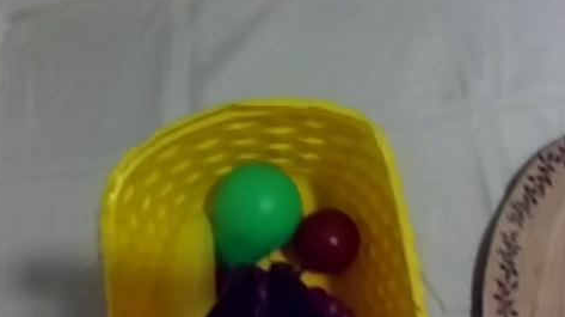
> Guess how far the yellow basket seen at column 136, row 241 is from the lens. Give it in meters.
0.302
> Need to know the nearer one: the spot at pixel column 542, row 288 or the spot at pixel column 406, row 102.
spot at pixel column 542, row 288
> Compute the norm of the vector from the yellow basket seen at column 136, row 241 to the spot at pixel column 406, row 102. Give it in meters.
0.268
